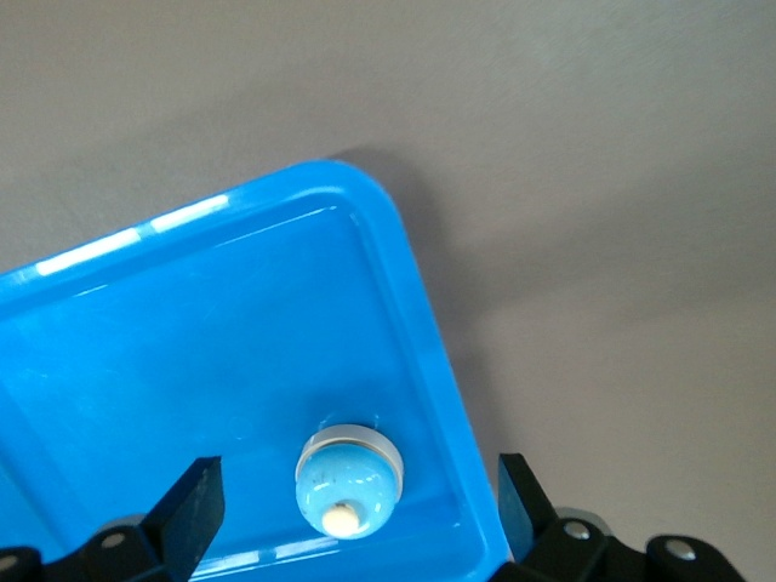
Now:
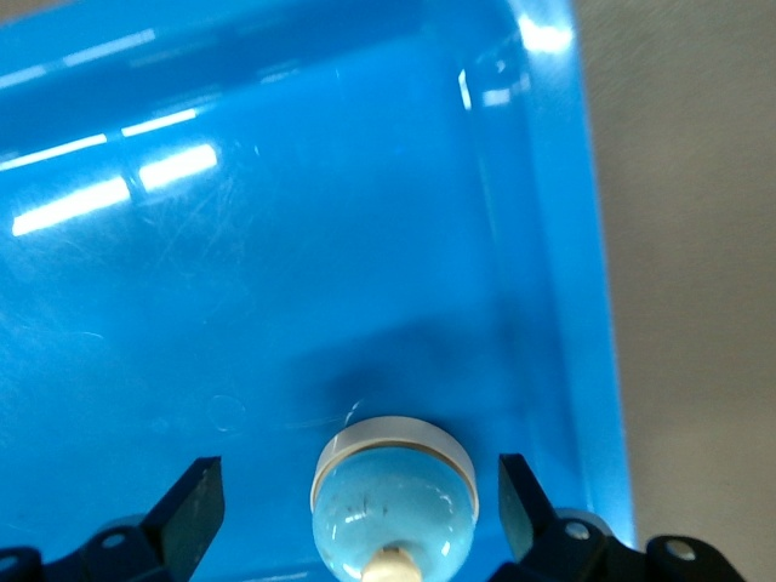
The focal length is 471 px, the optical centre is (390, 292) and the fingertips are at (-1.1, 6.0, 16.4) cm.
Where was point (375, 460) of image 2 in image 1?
[331, 451]
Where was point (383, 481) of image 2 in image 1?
[336, 464]
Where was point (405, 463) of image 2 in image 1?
[350, 453]
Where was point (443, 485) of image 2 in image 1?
[374, 466]
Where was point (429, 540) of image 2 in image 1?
[365, 499]
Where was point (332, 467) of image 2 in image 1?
[308, 456]
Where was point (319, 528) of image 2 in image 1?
[299, 495]
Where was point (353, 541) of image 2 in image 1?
[318, 501]
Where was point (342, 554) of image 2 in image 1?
[312, 510]
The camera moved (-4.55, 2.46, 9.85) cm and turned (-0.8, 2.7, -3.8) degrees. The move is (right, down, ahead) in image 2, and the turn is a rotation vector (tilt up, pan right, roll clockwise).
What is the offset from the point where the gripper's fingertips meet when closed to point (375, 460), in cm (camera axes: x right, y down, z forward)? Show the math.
Same point in image 1: (331, 451)
Lens distortion: small
Without the rotation = (331, 451) rotated by (0.8, -2.7, 3.8) degrees = (298, 440)
Disparity in x = 298 - 375 = -77 px
Pixels from centre = 298 - 390 = -92 px
Depth = (focal length · move right - pixels from centre · move ahead) / disparity = (471 · (-4.55) - (-92) · 9.85) / (-77) = (-2143.05 - (-906.2)) / (-77) = -1236.85 / (-77) = 16.1 cm
Right of the camera = (x - centre x) · depth / focal length = (375 - 390) · 16.1 / 471 = -0.5 cm
Down from the camera = (y - centre y) · depth / focal length = (460 - 292) · 16.1 / 471 = 5.7 cm
From the fingertips = (right, down, depth) - fingertips = (-0.5, 5.7, 16.1) - (-1.1, 6.0, 16.4) = (0.6, -0.3, -0.3) cm
If I closed now, would that point be between the fingertips? yes
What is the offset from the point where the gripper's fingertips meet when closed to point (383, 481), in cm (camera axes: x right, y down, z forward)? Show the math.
Same point in image 1: (336, 464)
Lens distortion: small
Without the rotation = (336, 464) rotated by (0.8, -2.7, 3.8) degrees = (303, 453)
Disparity in x = 303 - 383 = -80 px
Pixels from centre = 303 - 390 = -87 px
Depth = (focal length · move right - pixels from centre · move ahead) / disparity = (471 · (-4.55) - (-87) · 9.85) / (-80) = (-2143.05 - (-856.95)) / (-80) = -1286.1 / (-80) = 16.1 cm
Right of the camera = (x - centre x) · depth / focal length = (383 - 390) · 16.1 / 471 = -0.2 cm
Down from the camera = (y - centre y) · depth / focal length = (481 - 292) · 16.1 / 471 = 6.5 cm
From the fingertips = (right, down, depth) - fingertips = (-0.2, 6.5, 16.1) - (-1.1, 6.0, 16.4) = (0.9, 0.5, -0.3) cm
If I closed now, would that point be between the fingertips? yes
